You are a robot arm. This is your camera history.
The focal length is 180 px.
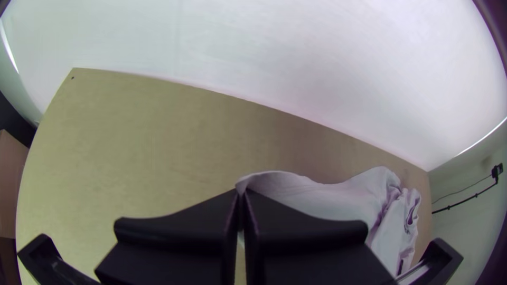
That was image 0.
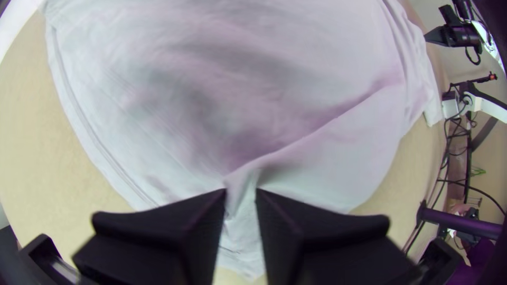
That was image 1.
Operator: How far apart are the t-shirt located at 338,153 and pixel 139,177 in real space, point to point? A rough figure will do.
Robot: Approximately 173 mm.
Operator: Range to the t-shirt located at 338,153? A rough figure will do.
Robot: Maybe 154 mm.
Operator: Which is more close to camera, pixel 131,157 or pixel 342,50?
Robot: That's pixel 131,157.
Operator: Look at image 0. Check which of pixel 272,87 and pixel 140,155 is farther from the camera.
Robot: The farther one is pixel 272,87.
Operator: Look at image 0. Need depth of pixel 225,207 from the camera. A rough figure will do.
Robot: 70 mm from the camera.
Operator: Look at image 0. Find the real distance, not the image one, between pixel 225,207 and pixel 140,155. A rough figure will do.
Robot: Close to 192 mm.
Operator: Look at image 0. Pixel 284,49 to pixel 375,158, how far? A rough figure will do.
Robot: Straight line: 341 mm.
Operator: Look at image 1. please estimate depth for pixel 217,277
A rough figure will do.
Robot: Roughly 134 mm.
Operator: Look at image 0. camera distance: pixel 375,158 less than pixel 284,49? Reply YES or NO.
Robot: NO
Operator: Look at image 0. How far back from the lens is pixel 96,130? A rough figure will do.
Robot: It's about 204 mm away.
